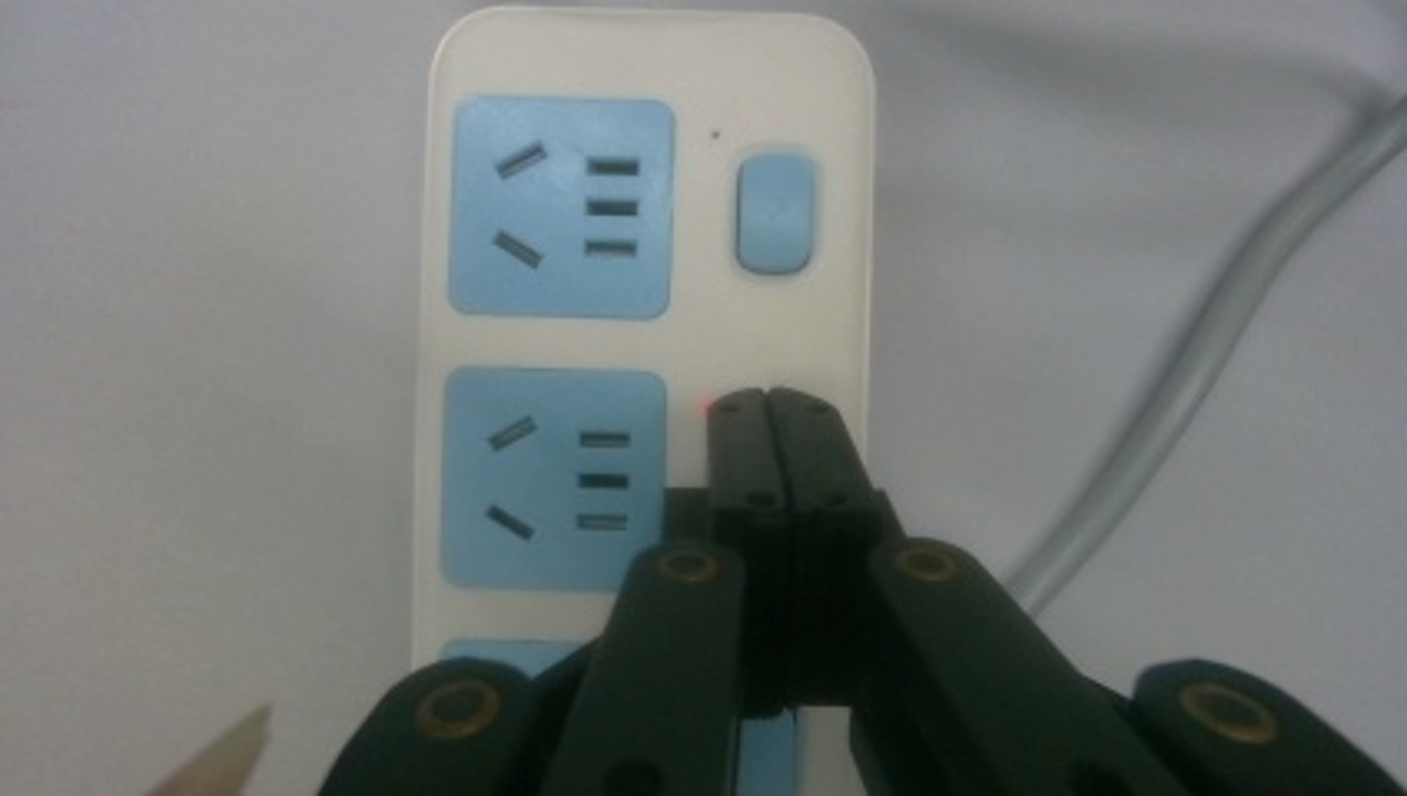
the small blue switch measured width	1.2cm
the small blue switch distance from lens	11.1cm
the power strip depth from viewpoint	11.2cm
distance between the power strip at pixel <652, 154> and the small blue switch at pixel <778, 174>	2.0cm
